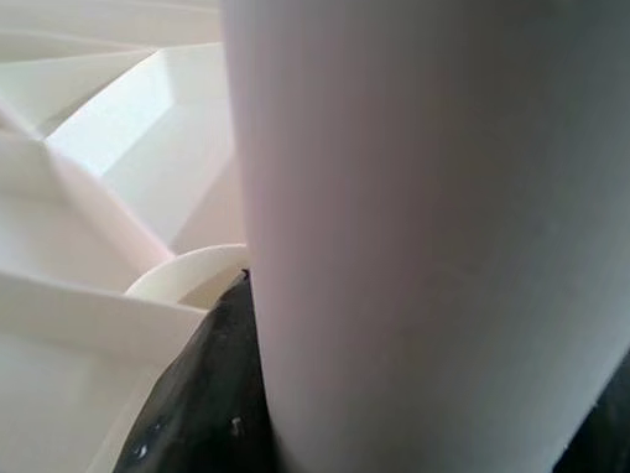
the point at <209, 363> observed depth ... 63 millimetres
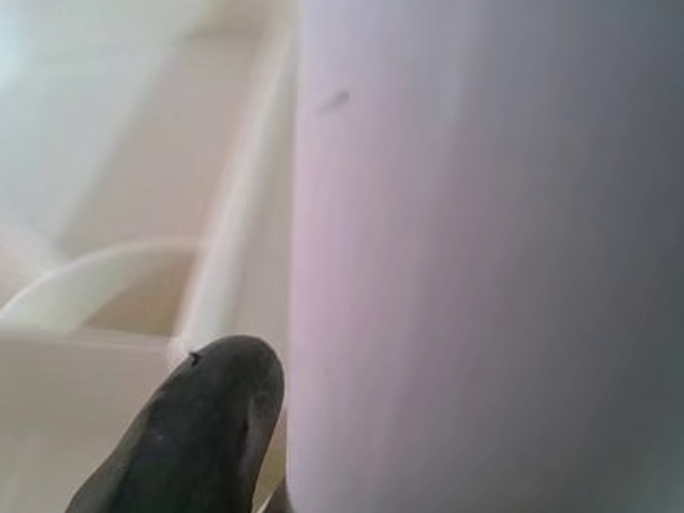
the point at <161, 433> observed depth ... 66 millimetres
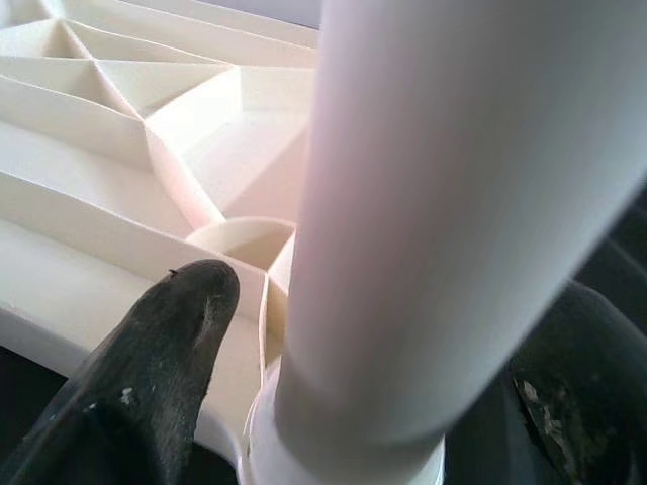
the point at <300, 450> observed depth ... 77 millimetres
